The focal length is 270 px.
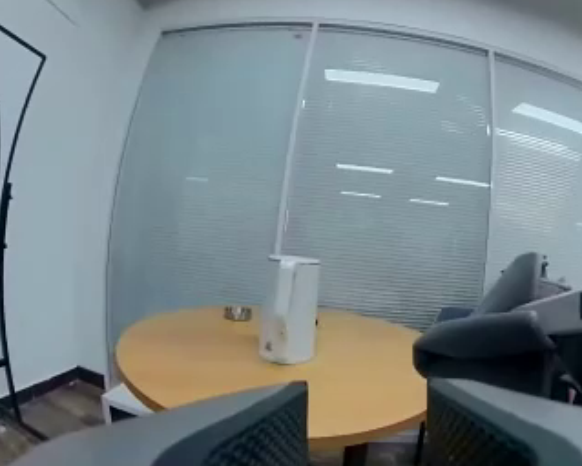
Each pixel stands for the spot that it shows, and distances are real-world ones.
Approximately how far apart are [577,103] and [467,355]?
2147mm

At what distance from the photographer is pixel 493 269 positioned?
115.5cm

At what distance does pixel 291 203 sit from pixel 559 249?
5.072ft

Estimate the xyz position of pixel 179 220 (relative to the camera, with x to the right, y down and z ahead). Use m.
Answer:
(-0.613, -0.072, 1.566)

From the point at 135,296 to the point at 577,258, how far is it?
2.616m

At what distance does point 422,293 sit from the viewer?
4.074 feet

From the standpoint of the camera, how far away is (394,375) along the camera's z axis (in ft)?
1.875

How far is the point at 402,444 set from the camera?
47.89 inches

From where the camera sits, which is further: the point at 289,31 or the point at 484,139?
the point at 289,31

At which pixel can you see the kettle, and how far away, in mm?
[291,309], 627 mm

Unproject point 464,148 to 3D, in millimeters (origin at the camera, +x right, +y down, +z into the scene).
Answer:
(898, -478, 1249)

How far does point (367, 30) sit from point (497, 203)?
130.1 centimetres

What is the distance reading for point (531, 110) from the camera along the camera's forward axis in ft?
3.825

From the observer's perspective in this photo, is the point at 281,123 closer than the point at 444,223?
No

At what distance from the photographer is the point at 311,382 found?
1.774 ft

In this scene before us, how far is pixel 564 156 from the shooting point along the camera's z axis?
1.090 meters

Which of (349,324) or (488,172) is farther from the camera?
(488,172)

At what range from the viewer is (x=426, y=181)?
50.62 inches
